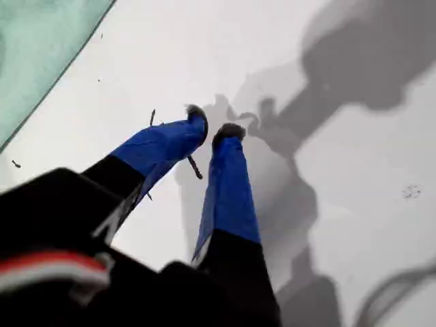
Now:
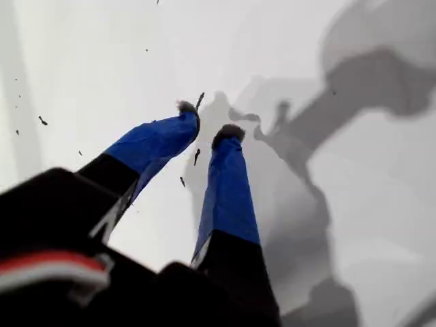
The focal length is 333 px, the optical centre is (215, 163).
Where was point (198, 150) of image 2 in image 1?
hidden
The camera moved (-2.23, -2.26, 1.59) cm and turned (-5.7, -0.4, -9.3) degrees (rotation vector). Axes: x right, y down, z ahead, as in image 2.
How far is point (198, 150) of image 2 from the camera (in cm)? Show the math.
Same point in image 1: hidden, so can't triangulate
Depth ≈ 19.6 cm
